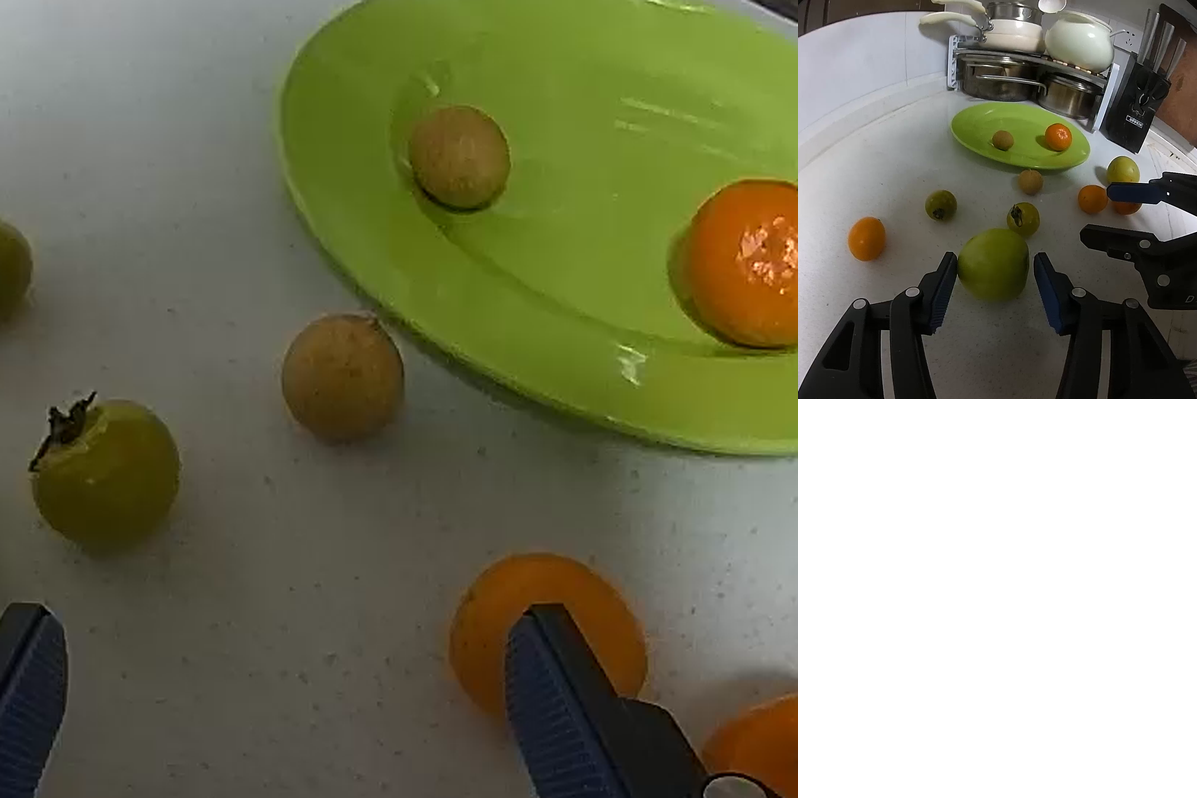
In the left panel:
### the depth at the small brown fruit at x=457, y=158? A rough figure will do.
9 inches.

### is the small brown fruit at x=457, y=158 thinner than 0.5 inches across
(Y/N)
N.

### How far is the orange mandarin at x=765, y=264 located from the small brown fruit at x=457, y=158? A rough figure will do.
3 inches.

